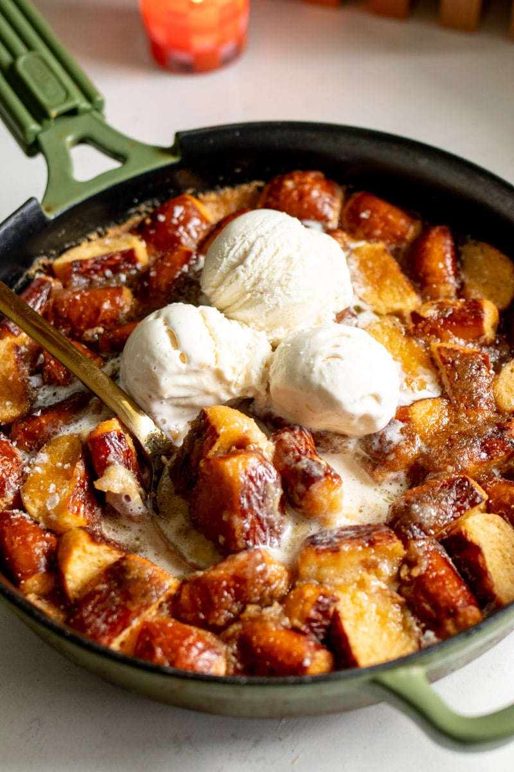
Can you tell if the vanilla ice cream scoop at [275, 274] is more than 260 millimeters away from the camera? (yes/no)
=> yes
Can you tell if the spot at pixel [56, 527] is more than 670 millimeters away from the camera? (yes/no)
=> no
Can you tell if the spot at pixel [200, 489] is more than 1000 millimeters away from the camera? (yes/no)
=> no
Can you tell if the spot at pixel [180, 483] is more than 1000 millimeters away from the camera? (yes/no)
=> no
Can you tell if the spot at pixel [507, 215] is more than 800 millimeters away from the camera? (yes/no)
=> no
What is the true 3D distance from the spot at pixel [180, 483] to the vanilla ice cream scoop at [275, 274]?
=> Best guess: 97 millimeters.
